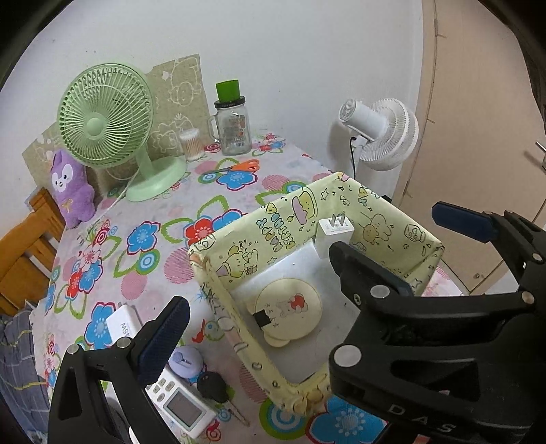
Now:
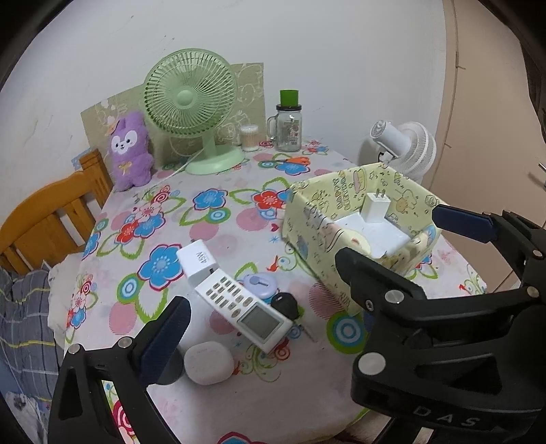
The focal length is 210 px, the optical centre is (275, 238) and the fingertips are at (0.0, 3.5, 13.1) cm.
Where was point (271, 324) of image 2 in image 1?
[195, 412]
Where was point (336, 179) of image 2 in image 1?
[262, 220]
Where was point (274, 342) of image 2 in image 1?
[201, 427]
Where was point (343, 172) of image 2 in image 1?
[274, 204]
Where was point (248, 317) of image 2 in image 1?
[172, 403]
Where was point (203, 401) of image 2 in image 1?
out of view
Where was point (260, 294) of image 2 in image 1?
[185, 373]
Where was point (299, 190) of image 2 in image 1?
[202, 252]
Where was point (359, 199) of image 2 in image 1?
[309, 230]
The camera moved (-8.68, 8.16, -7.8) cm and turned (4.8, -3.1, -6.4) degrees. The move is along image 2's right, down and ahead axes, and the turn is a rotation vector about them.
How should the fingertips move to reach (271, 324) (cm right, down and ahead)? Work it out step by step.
Same point in image 1: (195, 412)
Lens distortion: too large to triangulate
Depth by eye ≈ 20.9 cm
Right of the camera ≈ -0.4 cm
Down from the camera ≈ 9.0 cm
From the fingertips = (right, down, depth) − fingertips = (-0.4, 9.0, 20.9) − (0.0, 3.5, 13.1) = (-0.4, 5.5, 7.8) cm
Would the fingertips close on that exact spot? no
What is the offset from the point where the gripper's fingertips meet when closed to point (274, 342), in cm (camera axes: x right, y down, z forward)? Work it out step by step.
Same point in image 1: (201, 427)
Lens distortion: too large to triangulate
Depth by eye ≈ 19.6 cm
Right of the camera ≈ -0.1 cm
Down from the camera ≈ 10.6 cm
From the fingertips = (right, down, depth) − fingertips = (-0.1, 10.6, 19.6) − (0.0, 3.5, 13.1) = (-0.1, 7.1, 6.5) cm
Would the fingertips close on that exact spot? no
